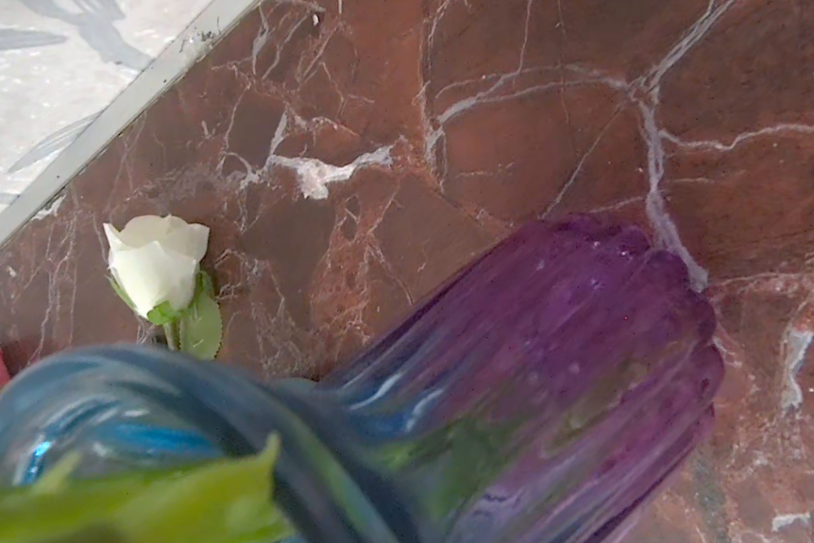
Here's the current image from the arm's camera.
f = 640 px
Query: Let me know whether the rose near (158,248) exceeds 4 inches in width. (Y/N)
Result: N.
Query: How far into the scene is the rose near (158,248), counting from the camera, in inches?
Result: 14.2
